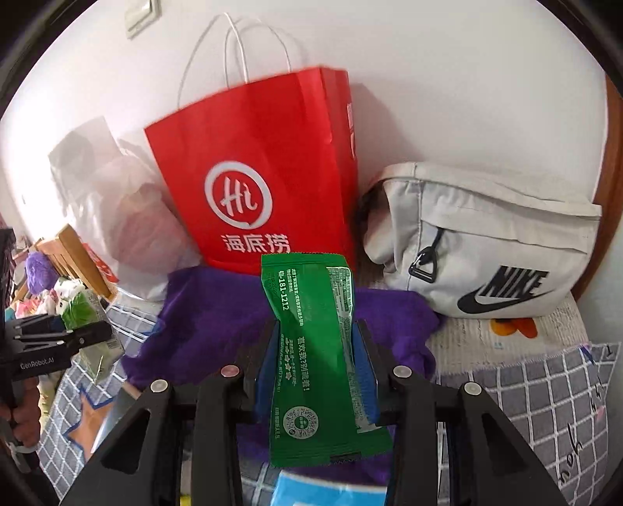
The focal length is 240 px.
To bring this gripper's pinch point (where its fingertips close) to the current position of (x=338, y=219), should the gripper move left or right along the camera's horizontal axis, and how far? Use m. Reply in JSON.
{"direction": "right", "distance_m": 0.023}

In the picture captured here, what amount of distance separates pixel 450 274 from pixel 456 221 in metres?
0.058

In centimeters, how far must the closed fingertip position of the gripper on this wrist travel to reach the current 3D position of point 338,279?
3.2

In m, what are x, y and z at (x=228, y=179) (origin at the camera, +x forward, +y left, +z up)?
(0.231, 0.092, 0.090)

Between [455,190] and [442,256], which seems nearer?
[455,190]

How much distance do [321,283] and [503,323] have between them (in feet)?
0.911

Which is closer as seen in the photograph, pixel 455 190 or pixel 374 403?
pixel 374 403

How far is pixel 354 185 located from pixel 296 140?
0.361 feet

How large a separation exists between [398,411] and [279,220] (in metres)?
0.222

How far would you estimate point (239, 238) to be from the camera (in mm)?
288

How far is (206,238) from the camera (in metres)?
0.309

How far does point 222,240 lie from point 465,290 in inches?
11.94

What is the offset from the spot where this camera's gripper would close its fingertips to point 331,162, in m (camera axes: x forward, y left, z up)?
(0.072, -0.013, 0.128)

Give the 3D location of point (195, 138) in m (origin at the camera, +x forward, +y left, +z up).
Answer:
(0.204, 0.125, 0.132)

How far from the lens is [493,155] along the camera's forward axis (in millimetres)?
243

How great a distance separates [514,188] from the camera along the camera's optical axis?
0.183 meters

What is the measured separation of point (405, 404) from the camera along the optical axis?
0.201 ft

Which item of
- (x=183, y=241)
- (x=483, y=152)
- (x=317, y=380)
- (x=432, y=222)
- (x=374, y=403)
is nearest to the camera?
(x=374, y=403)

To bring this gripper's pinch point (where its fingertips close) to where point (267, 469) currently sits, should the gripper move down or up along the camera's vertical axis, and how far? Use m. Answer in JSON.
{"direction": "down", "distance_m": 0.165}

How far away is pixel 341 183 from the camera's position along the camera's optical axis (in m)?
0.222

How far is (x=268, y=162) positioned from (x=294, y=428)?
0.692 ft

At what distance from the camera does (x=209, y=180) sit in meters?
0.236

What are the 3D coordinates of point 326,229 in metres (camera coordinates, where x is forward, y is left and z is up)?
(0.252, -0.012, 0.037)

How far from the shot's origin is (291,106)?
17.0cm

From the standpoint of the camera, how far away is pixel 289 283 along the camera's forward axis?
13.4cm

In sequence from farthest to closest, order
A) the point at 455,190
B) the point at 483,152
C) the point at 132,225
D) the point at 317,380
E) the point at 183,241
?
the point at 183,241 > the point at 132,225 > the point at 483,152 > the point at 455,190 > the point at 317,380

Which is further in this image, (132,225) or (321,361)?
(132,225)
